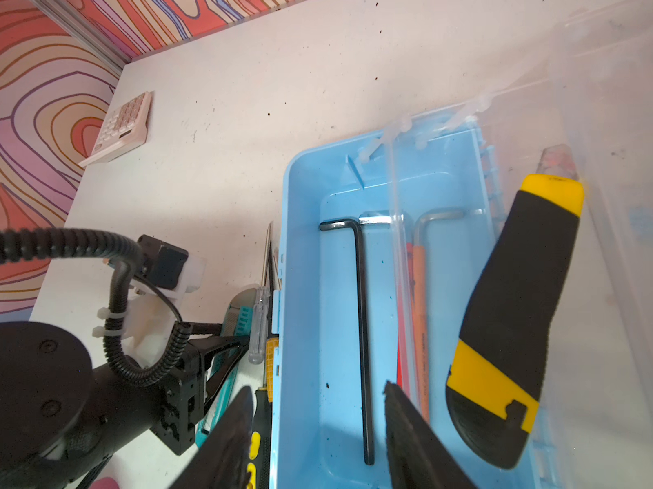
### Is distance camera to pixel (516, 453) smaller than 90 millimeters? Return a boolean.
false

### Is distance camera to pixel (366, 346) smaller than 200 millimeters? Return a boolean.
false

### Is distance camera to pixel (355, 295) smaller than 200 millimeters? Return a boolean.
false

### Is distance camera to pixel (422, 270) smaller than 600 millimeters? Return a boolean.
true

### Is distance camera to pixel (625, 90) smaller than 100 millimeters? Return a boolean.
false

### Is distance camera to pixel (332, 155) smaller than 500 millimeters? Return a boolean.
true

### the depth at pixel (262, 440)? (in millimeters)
about 246 millimeters

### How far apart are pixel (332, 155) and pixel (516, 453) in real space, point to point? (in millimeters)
about 219 millimeters

